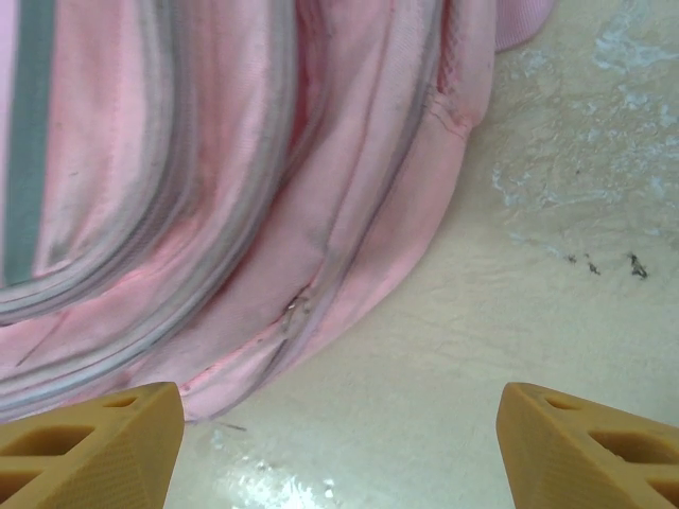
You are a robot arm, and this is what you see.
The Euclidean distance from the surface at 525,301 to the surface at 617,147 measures 8.0 cm.
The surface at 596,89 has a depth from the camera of 18.9 cm.
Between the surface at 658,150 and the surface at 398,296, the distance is 13.1 cm.
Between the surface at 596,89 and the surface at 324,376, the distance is 19.2 cm.
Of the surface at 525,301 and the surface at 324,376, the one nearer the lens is the surface at 525,301.
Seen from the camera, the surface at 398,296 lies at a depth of 21.0 cm.
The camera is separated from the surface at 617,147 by 18.3 cm.
